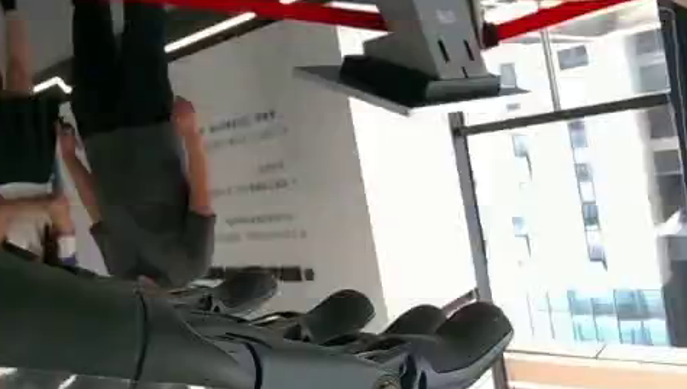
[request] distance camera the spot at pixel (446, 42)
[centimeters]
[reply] 127.6
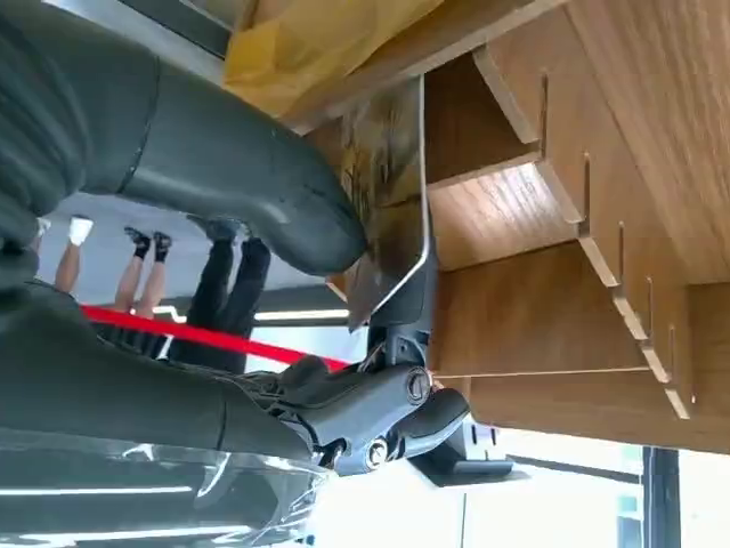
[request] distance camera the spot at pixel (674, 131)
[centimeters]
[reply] 13.8
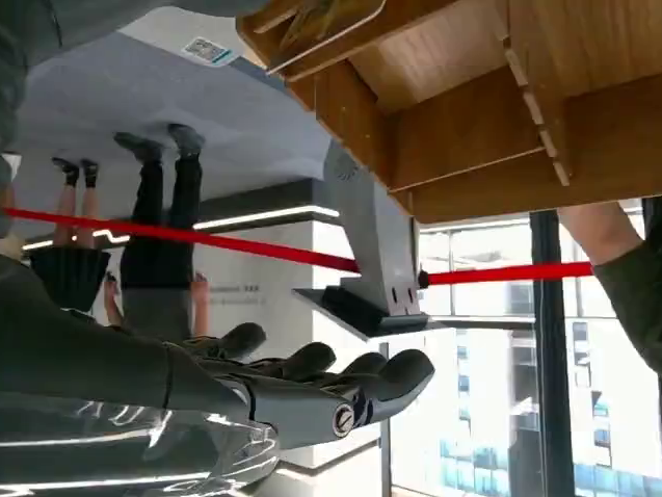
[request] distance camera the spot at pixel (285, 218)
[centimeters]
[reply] 350.9
